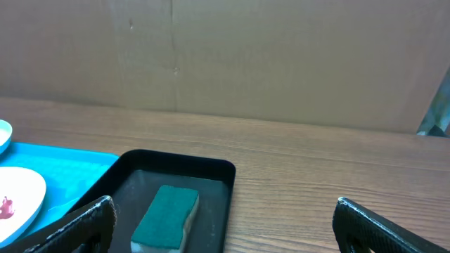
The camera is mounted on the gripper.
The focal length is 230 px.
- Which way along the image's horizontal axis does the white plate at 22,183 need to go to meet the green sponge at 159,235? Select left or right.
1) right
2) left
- 1
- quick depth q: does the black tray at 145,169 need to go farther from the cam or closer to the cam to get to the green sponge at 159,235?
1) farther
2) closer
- 2
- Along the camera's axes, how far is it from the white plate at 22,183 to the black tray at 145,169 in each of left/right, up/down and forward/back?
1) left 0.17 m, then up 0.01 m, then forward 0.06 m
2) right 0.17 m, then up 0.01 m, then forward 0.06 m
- 2
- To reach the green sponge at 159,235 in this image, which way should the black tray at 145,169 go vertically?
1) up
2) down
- 2
